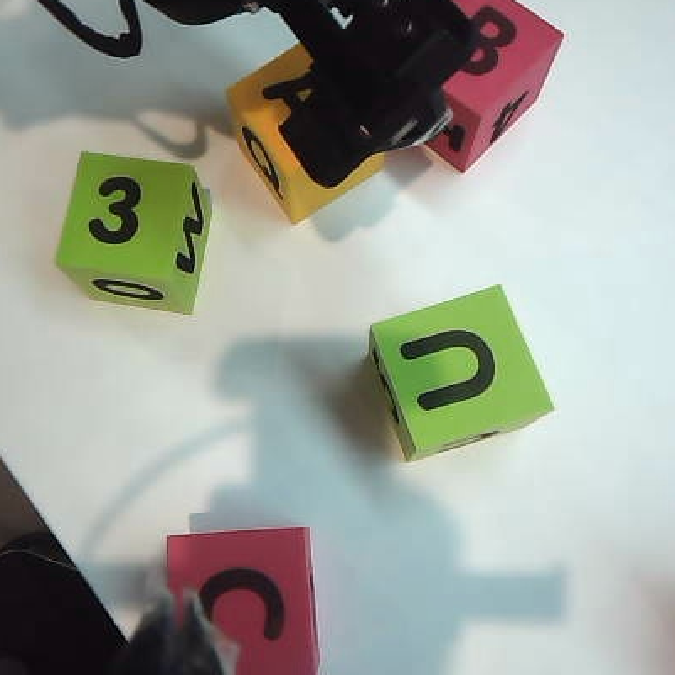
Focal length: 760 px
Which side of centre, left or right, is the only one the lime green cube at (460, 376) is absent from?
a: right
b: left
b

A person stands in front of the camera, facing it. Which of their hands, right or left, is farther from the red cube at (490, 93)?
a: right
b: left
a

